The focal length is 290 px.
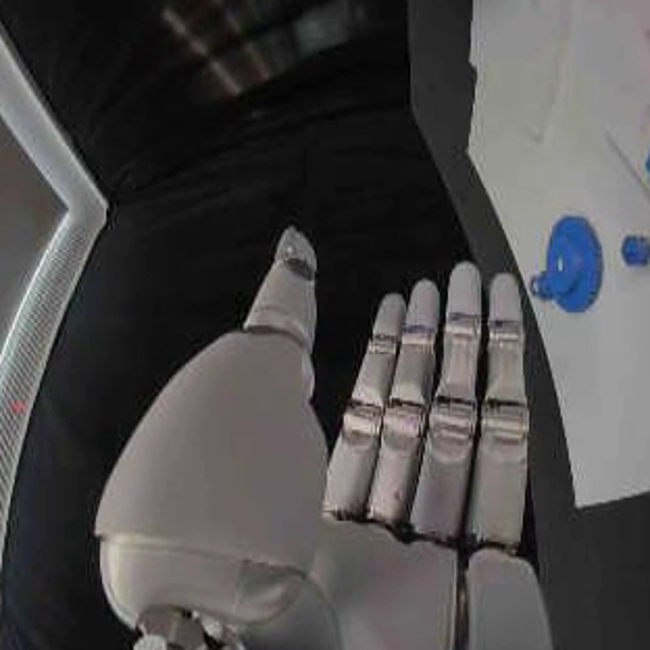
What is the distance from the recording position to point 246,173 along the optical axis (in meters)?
1.174

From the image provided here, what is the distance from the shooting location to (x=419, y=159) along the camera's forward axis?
951 millimetres

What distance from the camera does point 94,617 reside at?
0.610 meters

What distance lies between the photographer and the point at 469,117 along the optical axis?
0.341 m

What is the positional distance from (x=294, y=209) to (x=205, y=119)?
674 mm

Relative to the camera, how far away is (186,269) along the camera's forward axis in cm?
107.0

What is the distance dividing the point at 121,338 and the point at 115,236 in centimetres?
67.3

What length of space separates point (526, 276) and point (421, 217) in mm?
646

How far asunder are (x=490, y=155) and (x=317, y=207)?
0.739 m

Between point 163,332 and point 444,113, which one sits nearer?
point 444,113

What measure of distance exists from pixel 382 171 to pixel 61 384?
5.781 ft

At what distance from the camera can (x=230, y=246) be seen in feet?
3.404

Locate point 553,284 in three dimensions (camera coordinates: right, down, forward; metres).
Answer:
(0.194, -0.031, 0.198)

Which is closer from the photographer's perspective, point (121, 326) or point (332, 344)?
point (332, 344)

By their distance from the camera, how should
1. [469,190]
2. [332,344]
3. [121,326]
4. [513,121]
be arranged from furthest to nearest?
[121,326] → [332,344] → [469,190] → [513,121]

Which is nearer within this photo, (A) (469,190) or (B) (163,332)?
(A) (469,190)

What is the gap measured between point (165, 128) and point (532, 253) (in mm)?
1590

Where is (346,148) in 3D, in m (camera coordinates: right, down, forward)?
(0.091, -0.560, 1.057)

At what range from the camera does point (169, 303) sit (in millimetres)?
1031

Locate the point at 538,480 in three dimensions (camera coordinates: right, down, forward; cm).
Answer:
(24.8, 13.6, 25.3)

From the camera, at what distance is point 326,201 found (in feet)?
3.231

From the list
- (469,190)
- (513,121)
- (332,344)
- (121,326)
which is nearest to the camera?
(513,121)

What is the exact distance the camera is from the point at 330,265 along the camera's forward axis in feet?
2.899
